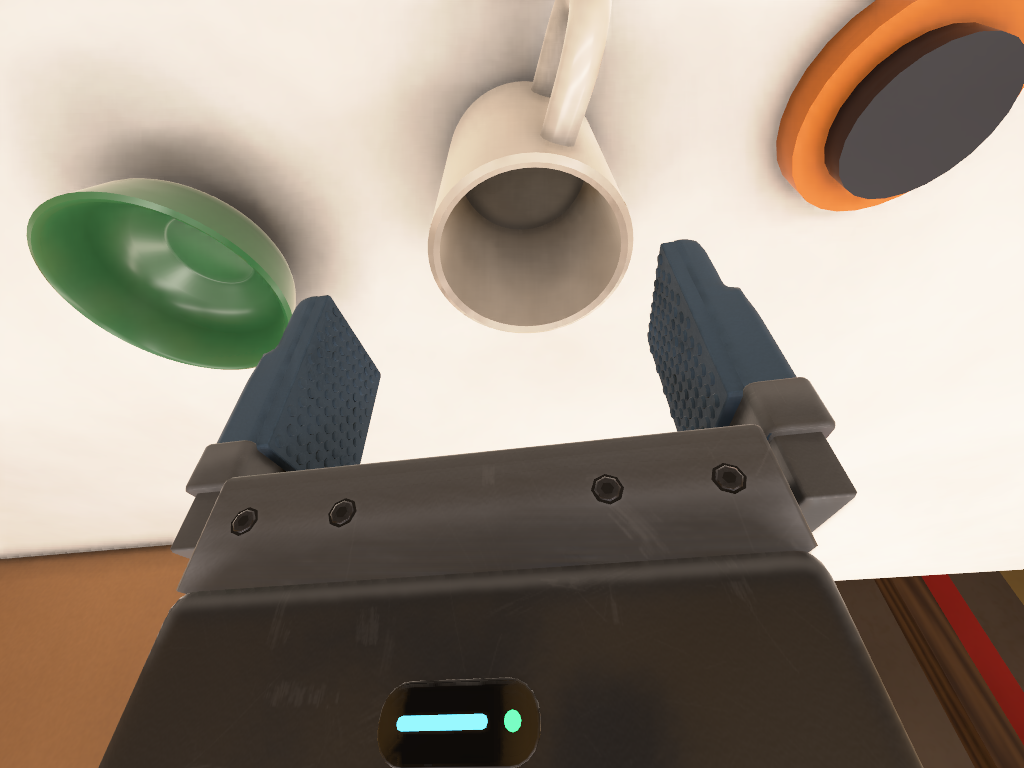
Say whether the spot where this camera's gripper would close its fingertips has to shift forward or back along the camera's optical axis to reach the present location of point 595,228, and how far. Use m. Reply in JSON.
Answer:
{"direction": "forward", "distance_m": 0.038}

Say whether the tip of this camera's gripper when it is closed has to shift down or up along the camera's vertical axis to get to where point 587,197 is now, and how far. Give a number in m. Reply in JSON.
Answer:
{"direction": "up", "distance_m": 0.062}

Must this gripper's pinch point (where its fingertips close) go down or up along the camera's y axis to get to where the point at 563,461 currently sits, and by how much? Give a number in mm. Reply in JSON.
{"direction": "down", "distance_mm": 34}

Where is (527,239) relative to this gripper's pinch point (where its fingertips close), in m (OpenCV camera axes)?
(0.012, -0.051, 0.072)

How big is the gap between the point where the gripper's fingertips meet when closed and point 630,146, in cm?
11.6

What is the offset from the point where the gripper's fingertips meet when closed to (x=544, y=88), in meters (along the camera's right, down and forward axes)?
(0.016, -0.086, 0.017)

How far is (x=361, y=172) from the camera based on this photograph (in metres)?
0.189

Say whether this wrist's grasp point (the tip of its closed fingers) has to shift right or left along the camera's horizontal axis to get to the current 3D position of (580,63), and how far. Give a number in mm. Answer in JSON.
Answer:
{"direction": "right", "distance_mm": 22}

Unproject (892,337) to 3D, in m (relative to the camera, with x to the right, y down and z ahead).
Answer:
(0.266, -0.032, 0.283)

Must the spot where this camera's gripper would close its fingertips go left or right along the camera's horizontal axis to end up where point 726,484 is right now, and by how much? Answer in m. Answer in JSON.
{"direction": "right", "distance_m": 0.035}

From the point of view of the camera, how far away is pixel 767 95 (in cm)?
16.9

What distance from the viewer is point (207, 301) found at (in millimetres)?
229

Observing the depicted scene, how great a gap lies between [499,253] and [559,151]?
7.8cm

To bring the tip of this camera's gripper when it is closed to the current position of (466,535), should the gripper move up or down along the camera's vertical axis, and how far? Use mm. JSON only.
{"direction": "down", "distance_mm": 44}

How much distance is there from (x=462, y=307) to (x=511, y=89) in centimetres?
8.4

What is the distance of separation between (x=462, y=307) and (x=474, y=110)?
0.248 ft

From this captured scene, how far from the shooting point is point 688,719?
0.145ft

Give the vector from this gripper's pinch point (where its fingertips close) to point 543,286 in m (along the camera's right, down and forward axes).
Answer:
(0.018, -0.022, 0.049)

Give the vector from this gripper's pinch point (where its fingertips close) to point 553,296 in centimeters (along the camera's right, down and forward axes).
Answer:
(2.2, -1.6, 4.3)

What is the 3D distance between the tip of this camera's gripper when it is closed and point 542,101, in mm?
82
